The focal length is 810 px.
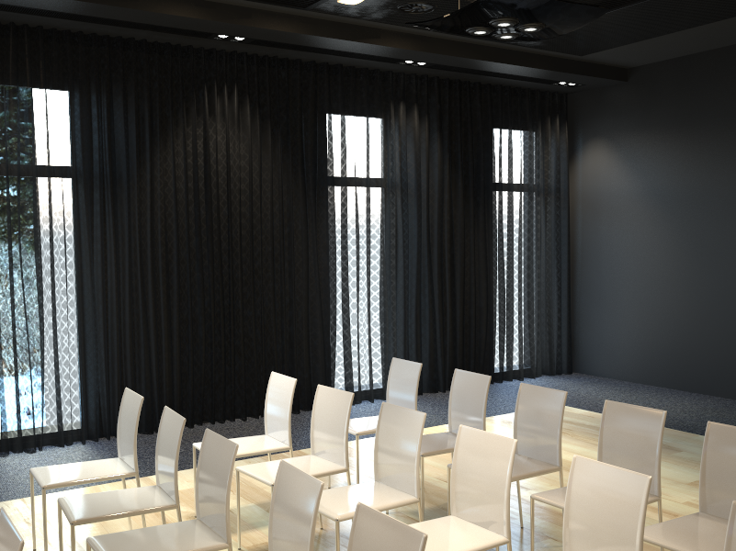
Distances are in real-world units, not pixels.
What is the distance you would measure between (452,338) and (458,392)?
380 centimetres

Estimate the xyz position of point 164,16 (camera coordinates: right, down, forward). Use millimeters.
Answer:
(-1619, -2063, 6596)

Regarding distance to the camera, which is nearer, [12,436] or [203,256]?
[12,436]

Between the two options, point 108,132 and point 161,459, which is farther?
point 108,132

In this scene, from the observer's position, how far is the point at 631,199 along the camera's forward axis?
30.9 ft

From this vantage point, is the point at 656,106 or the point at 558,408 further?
the point at 656,106

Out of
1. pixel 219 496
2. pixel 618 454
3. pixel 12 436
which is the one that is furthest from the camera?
pixel 12 436

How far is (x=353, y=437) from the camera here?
7086 millimetres

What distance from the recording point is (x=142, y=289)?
7.17 metres

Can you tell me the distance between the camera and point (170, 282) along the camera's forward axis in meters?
7.38

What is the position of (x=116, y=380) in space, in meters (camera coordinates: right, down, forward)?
(-2.17, 0.91, 7.08)

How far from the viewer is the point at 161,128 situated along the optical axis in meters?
7.26

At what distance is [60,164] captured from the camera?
6.82 m

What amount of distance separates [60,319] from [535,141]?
573 centimetres

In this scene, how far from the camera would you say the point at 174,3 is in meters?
6.54

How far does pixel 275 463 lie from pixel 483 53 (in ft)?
17.2

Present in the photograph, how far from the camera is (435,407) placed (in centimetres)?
830

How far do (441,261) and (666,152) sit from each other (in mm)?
2802

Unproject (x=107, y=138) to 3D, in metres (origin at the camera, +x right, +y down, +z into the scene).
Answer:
(-2.20, -1.16, 7.00)

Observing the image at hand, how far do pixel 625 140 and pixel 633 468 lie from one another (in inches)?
247

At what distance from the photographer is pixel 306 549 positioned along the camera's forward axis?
287 cm

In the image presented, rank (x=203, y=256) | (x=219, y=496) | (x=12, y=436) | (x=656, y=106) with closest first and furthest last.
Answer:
1. (x=219, y=496)
2. (x=12, y=436)
3. (x=203, y=256)
4. (x=656, y=106)

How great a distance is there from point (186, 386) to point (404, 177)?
312cm
